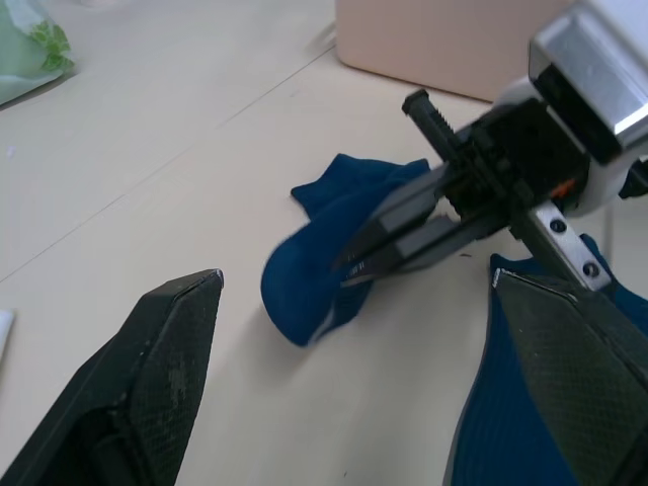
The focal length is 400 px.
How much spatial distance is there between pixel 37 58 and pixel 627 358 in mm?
469

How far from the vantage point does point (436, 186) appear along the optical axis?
17.4 cm

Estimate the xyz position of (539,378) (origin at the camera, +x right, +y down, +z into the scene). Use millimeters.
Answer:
(45, 28, 83)

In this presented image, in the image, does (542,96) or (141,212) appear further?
(141,212)

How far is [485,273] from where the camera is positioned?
24.0 cm

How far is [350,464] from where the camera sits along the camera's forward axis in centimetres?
17.3

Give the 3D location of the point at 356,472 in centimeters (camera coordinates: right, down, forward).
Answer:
(1.4, 9.9, 17.1)

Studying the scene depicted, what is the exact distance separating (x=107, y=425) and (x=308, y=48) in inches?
18.20

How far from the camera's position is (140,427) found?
2.32 inches

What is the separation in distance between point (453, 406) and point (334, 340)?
0.065 metres

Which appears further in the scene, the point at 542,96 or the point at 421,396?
the point at 421,396

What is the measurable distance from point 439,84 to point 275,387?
0.321m

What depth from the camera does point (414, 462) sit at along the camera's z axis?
6.89 inches

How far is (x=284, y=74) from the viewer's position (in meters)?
0.410

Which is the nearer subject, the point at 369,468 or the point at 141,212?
the point at 369,468

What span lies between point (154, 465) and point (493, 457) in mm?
163

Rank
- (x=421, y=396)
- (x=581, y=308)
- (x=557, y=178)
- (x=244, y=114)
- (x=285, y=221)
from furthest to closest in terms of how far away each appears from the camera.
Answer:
(x=244, y=114), (x=285, y=221), (x=421, y=396), (x=557, y=178), (x=581, y=308)

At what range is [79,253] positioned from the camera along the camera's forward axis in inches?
10.08

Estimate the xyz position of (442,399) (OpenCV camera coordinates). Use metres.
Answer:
(0.057, 0.076, 0.193)

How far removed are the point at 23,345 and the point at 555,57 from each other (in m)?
0.274

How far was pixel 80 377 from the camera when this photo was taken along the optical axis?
6.1 cm

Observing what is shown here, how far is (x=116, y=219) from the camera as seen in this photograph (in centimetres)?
27.6

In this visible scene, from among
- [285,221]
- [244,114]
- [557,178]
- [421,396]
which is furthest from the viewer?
[244,114]
